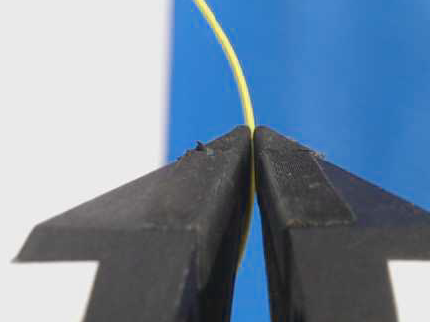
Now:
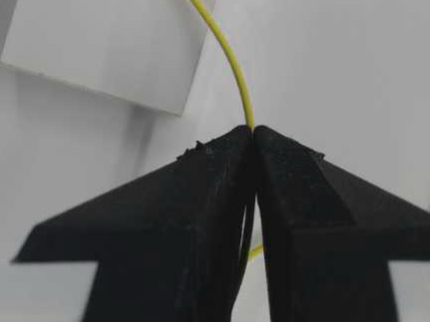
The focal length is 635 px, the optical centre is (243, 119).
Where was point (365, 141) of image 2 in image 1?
[95, 137]
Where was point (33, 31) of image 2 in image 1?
out of view
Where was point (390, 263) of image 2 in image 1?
on the gripper
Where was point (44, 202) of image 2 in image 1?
out of view
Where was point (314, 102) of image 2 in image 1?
[47, 114]
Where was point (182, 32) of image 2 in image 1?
out of view
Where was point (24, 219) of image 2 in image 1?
out of view
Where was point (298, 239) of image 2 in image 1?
on the gripper
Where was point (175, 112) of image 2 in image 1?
out of view
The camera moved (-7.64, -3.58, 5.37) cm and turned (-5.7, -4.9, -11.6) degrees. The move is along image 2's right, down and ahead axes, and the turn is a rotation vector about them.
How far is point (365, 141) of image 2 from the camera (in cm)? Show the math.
Same point in image 1: (95, 137)
Lens distortion: small
Corrected for the turn = (95, 137) rotated by (5.7, 4.9, 11.6) degrees = (156, 50)
Parallax in x = 156 − 365 = -209 px
Pixels from centre = 156 − 243 = -87 px
Depth = (focal length × move right − pixels from centre × move ahead) / parallax = (635 × (-7.64) − (-87) × 5.37) / (-209) = (-4851.4 − (-467.19)) / (-209) = -4384.21 / (-209) = 21.0 cm
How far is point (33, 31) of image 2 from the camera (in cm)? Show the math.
Same point in image 1: out of view, so can't triangulate
Depth ≈ 18.1 cm
